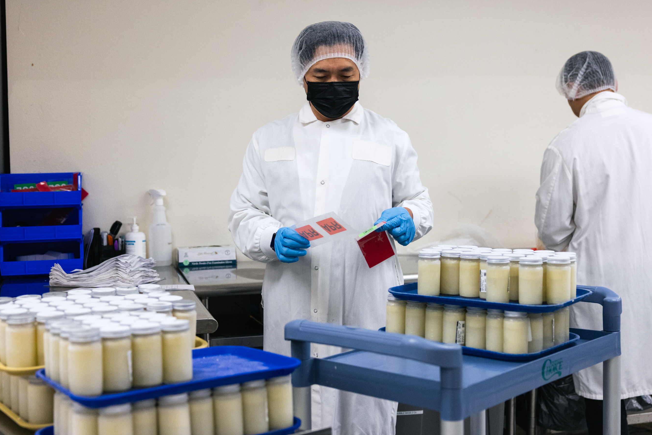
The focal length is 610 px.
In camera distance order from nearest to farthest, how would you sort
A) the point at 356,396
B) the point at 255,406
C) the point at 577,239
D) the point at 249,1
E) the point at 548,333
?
the point at 255,406
the point at 548,333
the point at 356,396
the point at 577,239
the point at 249,1

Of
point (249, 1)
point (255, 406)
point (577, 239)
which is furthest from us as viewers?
point (249, 1)

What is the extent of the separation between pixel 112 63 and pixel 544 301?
2364 millimetres

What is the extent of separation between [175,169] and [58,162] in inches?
21.2

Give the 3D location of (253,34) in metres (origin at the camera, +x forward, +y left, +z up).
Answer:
(3.17, 0.38, 0.95)

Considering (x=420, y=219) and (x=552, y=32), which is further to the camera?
(x=552, y=32)

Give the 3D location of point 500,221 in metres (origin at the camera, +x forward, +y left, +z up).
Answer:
(3.61, -1.04, -0.02)

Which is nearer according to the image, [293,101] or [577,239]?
[577,239]

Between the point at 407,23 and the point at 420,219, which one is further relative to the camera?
the point at 407,23

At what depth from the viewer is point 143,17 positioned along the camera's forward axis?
3016mm

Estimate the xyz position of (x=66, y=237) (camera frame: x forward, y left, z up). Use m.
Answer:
(2.55, 1.08, -0.08)

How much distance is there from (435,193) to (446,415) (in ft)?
7.99

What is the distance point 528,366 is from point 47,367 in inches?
38.1

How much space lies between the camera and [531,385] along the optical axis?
1.34 meters

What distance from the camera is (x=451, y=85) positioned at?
3.50m

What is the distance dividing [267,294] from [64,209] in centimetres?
111

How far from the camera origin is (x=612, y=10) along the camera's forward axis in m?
3.72

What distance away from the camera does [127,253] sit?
114 inches

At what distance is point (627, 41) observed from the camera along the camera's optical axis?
375 cm

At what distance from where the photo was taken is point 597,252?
7.86ft

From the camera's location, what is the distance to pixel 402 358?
141 centimetres

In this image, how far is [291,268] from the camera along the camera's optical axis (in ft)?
7.00

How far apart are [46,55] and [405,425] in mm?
2349
